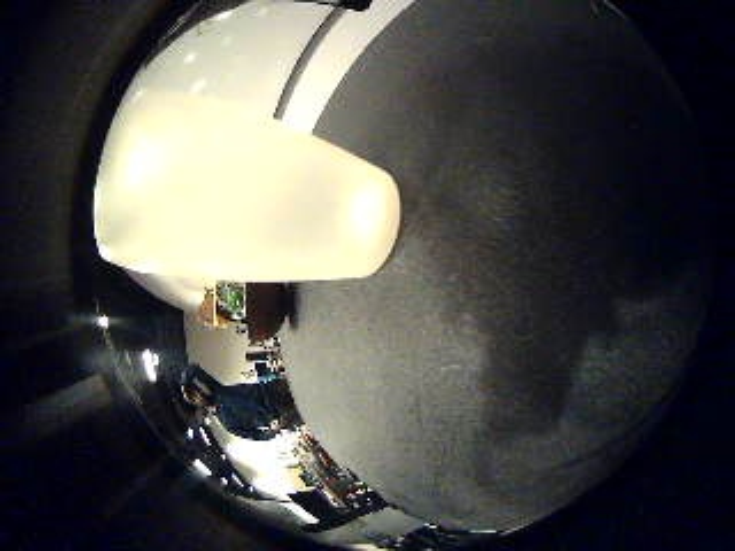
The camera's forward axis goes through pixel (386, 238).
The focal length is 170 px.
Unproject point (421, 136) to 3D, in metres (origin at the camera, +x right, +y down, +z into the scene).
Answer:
(0.013, -0.056, 0.096)

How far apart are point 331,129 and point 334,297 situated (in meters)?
0.285

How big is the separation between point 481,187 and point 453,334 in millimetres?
60

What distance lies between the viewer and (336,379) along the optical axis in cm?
13.1

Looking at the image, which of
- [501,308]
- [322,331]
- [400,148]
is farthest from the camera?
[322,331]

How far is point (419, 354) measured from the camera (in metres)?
0.073

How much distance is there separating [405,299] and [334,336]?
10.5cm

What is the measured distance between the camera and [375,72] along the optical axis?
19.2cm

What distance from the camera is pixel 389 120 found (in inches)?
5.06

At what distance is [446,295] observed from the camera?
0.069 meters

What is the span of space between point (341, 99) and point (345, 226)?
37.5 cm

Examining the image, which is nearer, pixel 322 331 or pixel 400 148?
pixel 400 148

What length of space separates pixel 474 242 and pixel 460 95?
8.0cm

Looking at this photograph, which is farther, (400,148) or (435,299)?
(400,148)

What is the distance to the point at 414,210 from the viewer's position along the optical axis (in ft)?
0.297

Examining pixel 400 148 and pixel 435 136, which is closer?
pixel 435 136

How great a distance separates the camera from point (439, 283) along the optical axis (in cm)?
7.3

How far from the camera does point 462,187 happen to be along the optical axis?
7.1 centimetres

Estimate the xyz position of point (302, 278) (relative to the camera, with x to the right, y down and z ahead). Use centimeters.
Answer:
(-4.7, 2.3, 7.6)

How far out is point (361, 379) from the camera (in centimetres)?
10.2

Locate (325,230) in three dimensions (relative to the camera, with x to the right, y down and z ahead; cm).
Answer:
(-2.7, 0.0, 6.1)

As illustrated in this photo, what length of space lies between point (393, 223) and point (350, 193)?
0.095 feet

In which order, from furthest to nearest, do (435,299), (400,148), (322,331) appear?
(322,331), (400,148), (435,299)
